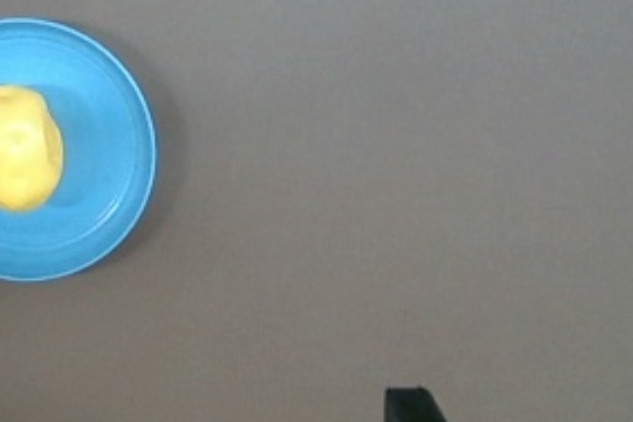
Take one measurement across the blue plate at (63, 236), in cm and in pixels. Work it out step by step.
Real span ≈ 19.5 cm
Edges: (23, 19), (23, 279)
Apparent span = 279 - 19 = 260 px
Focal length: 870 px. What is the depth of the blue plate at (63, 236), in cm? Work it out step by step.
Depth = focal length · real span / apparent span = 870 · 19.5 / 260 = 65.2 cm
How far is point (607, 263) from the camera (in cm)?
66.2
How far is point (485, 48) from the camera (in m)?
0.644
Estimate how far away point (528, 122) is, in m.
0.650
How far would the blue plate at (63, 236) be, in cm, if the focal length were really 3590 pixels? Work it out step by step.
Depth = focal length · real span / apparent span = 3590 · 19.5 / 260 = 269.2 cm
